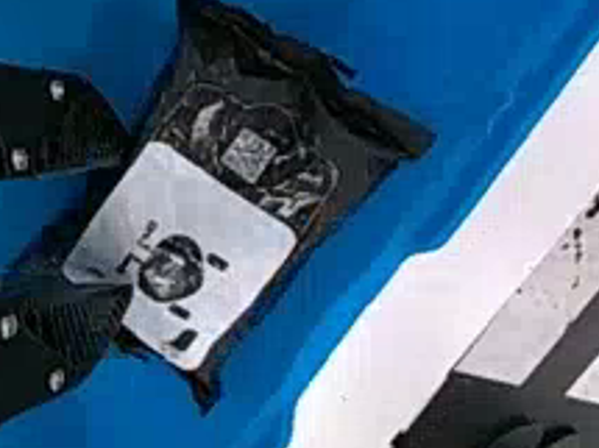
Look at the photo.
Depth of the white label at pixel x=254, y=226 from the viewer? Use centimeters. ~21.1 centimeters
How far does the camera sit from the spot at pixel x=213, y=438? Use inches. ~8.9 inches
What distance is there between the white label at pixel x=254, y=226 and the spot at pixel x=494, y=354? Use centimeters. ~182.9 centimeters
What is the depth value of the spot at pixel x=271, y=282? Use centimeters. ~21.7 centimeters
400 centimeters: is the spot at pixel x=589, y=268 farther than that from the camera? nope
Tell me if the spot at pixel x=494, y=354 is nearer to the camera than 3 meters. yep
